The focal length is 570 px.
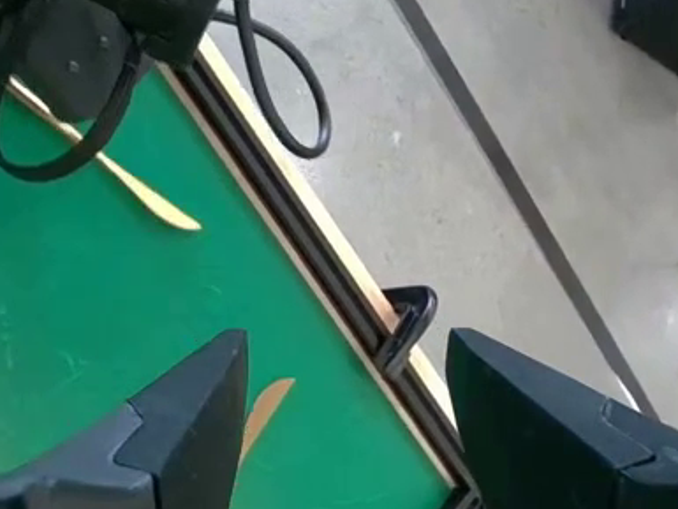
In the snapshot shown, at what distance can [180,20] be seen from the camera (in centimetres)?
20.7

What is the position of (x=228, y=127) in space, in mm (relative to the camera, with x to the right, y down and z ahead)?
(-83, -94, 422)

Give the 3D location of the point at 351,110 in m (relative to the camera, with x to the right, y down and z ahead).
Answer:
(0.030, -0.376, 1.504)

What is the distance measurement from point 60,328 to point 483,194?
146.0 centimetres

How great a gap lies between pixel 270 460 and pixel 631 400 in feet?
5.702

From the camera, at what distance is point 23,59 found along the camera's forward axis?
25.2 cm

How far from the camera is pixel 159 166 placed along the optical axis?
0.404 m

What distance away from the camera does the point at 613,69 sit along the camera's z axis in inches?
80.65

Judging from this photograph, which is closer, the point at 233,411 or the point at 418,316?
the point at 233,411

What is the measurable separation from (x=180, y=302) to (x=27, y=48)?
7.72 inches

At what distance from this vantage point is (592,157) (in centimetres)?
192.5

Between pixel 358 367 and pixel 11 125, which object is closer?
pixel 11 125

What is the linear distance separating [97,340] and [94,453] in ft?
1.110

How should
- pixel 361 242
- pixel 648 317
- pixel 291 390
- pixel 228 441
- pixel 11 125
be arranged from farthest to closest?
1. pixel 648 317
2. pixel 361 242
3. pixel 291 390
4. pixel 11 125
5. pixel 228 441

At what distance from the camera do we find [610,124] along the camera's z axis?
1.994 m

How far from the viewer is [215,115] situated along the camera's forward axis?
0.420m

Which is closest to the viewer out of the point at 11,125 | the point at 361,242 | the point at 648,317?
the point at 11,125

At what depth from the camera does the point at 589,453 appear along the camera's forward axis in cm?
6.8

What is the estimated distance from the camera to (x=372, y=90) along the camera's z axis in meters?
1.546

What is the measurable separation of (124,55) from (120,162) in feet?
0.435

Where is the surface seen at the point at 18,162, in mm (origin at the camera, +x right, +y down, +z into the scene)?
(-208, -59, 361)

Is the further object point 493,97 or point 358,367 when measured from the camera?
point 493,97

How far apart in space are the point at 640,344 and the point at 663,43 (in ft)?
3.514
